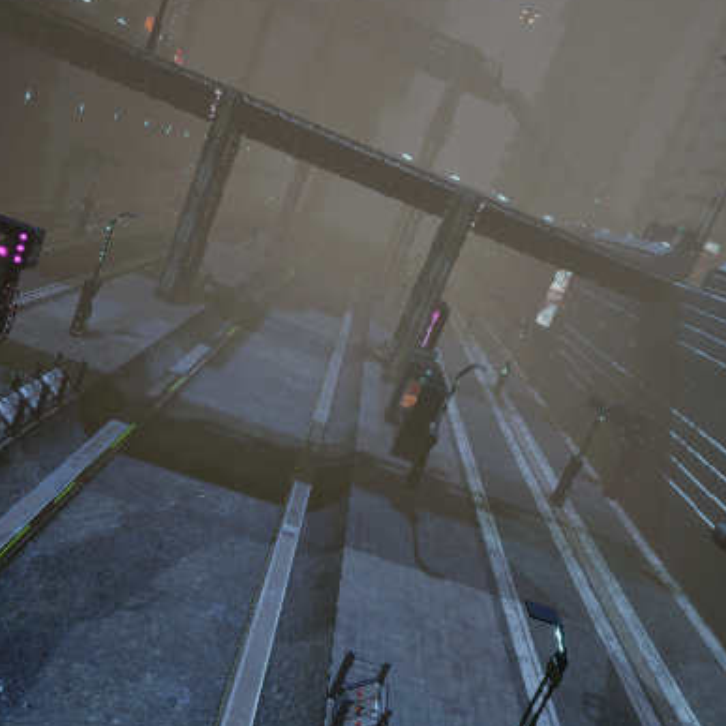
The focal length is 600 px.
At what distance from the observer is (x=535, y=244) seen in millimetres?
32499

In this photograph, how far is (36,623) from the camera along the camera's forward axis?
14.7 m

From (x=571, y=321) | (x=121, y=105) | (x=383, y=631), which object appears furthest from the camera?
(x=121, y=105)

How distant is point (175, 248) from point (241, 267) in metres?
16.1

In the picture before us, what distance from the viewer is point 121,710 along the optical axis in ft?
44.3

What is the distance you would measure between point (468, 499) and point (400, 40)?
65723 mm

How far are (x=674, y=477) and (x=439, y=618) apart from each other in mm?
15704

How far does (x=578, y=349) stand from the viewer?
43046mm

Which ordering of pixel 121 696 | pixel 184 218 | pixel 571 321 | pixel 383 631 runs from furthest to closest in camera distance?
pixel 571 321, pixel 184 218, pixel 383 631, pixel 121 696

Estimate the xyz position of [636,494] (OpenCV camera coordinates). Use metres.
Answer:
(14.19, 6.68, 30.09)

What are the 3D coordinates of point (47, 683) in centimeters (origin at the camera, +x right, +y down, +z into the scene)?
(-625, 640, 1352)

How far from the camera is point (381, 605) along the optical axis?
1740cm

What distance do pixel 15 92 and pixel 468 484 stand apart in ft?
113

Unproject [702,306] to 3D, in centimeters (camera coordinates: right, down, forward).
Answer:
(1766, -295, 2919)

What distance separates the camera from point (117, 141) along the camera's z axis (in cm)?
5117

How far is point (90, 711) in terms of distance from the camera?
43.5ft

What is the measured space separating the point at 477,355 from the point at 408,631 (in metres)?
37.5

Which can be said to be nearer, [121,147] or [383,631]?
[383,631]

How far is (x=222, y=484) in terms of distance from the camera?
2219cm

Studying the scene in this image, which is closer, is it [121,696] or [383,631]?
[121,696]

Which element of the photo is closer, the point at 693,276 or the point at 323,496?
the point at 323,496

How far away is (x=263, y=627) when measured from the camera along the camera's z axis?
15732 mm

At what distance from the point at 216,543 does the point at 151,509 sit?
2315 mm
